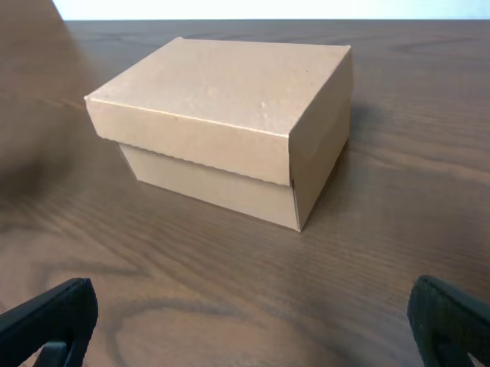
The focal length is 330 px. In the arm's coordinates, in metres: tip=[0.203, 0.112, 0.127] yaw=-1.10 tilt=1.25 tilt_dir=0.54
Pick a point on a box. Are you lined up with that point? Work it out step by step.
Box: at (225, 113)
Spot straight below the gripper: below the picture
Gap right in the picture ≈ -0.024 m
Gap up in the picture ≈ 0.155 m
Picture right, in the arm's axes = (cos(yaw), sin(yaw)) = (cos(-1.10), sin(-1.10)) = (0.454, -0.891)
Picture up, in the arm's axes = (-sin(yaw), cos(yaw)) = (0.891, 0.454)
Move = gap right · picture right + gap up · picture up = -0.024 · (0.454, -0.891) + 0.155 · (0.891, 0.454) = (0.127, 0.092) m
New position = tip + move = (0.203, 0.112) + (0.127, 0.092) = (0.330, 0.204) m
Length of the move = √(0.127² + 0.092²) = 0.157 m
Lined up (within 0.02 m)? 0.157 ≥ 0.02, so no
